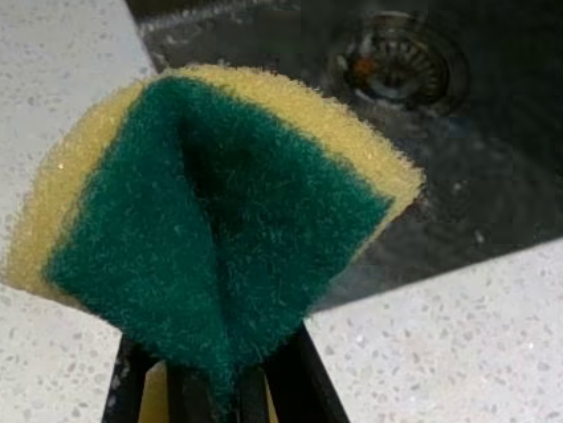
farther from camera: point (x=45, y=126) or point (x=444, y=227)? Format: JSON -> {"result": "point (x=444, y=227)"}
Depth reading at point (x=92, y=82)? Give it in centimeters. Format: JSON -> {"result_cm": 41.5}
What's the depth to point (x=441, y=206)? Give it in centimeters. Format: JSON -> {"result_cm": 68.1}
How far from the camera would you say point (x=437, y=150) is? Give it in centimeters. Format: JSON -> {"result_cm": 71.5}
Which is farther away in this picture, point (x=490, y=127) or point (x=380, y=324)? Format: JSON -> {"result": "point (x=490, y=127)"}
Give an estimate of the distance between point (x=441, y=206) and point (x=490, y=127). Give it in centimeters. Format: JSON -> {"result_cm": 9.2}
